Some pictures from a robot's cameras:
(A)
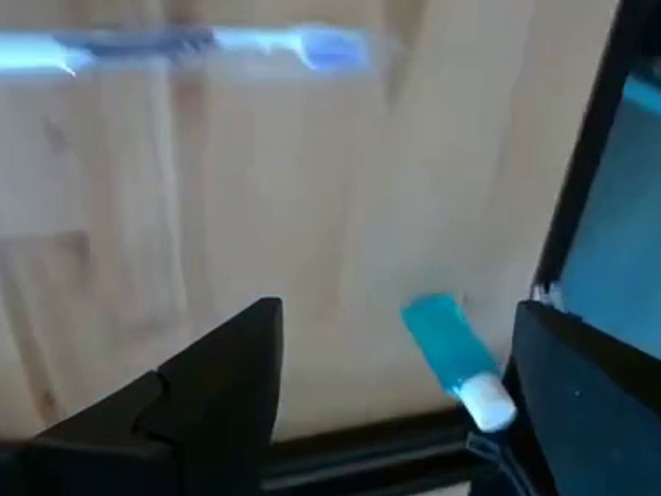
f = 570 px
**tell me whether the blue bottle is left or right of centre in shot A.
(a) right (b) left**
(a) right

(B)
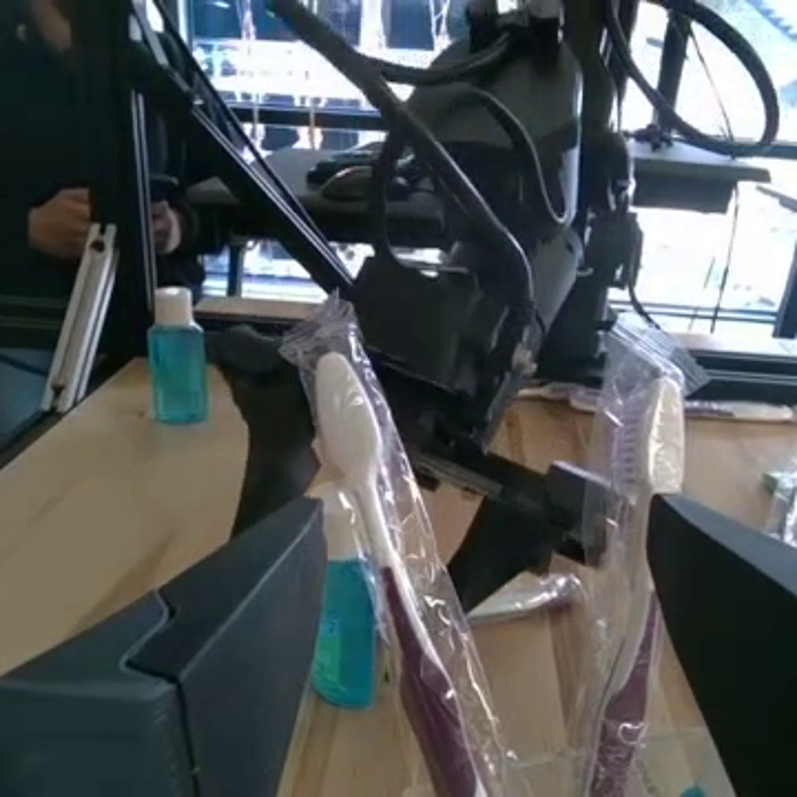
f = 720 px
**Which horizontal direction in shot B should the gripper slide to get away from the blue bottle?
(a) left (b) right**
(b) right

